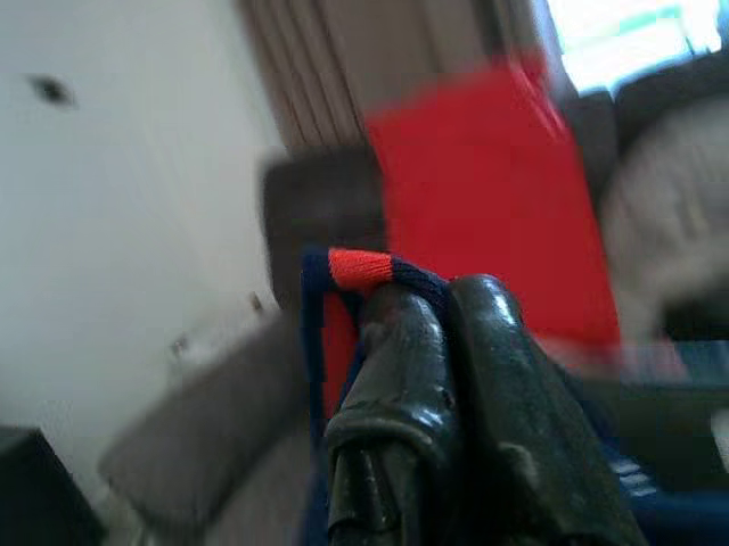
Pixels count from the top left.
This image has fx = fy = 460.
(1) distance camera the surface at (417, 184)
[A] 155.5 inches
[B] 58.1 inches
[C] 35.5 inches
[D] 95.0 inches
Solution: C
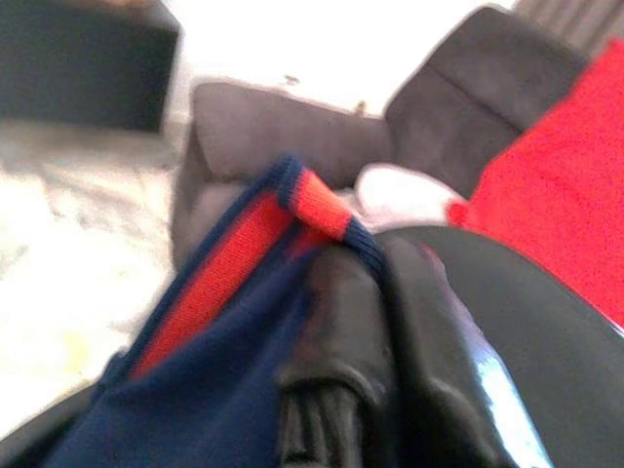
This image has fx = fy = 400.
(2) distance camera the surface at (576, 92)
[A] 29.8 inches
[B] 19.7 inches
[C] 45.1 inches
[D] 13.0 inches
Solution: A
